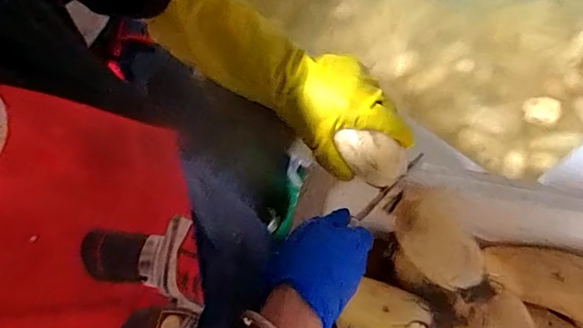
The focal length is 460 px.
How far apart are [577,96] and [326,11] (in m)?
0.680

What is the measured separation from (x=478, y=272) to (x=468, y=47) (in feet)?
2.804

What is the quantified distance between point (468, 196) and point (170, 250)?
12.06 inches

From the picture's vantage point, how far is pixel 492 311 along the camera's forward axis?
39.7cm

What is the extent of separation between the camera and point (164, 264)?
259mm

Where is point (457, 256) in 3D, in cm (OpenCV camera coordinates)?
(15.5, 8.6, 40.5)

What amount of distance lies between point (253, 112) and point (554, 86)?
793 mm

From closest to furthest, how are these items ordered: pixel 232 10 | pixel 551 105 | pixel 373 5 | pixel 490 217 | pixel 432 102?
1. pixel 232 10
2. pixel 490 217
3. pixel 551 105
4. pixel 432 102
5. pixel 373 5

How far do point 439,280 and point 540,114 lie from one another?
2.231 feet

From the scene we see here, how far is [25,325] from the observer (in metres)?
0.181

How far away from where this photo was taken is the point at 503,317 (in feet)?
1.284

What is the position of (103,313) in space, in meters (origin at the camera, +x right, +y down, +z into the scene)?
(-0.076, 0.062, 0.208)

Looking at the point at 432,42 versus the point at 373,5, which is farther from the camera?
the point at 373,5

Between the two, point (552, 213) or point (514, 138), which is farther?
point (514, 138)

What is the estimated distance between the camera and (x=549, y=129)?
95.9cm

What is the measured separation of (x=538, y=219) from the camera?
0.443 meters

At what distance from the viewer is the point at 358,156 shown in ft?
1.366

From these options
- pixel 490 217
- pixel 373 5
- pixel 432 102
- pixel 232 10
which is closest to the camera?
pixel 232 10

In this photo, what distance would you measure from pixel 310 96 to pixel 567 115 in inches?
32.58

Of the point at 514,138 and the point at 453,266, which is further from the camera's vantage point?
the point at 514,138

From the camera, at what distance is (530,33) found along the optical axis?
1.090 meters

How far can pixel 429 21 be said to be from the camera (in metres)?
1.121

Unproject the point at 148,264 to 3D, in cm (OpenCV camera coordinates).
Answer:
(-6.9, 5.0, 24.6)
